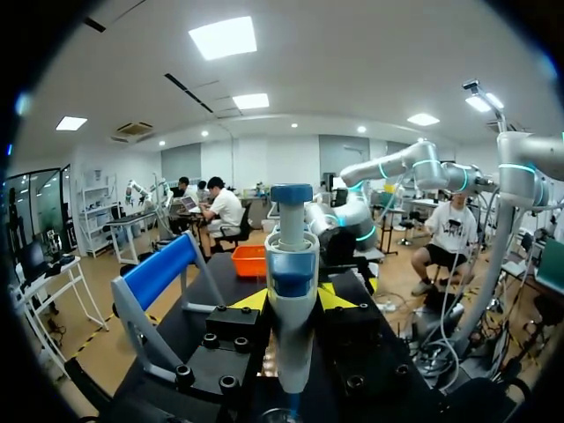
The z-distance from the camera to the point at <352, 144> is 5.41 meters.
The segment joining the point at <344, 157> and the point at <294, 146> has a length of 1.58 meters.
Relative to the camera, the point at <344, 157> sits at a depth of 5.49 meters.
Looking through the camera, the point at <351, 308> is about 0.08 meters away.
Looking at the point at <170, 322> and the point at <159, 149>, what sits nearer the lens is the point at <170, 322>.
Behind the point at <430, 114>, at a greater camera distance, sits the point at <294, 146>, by 2.68 meters.
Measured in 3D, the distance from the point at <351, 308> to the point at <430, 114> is 4.48 meters.
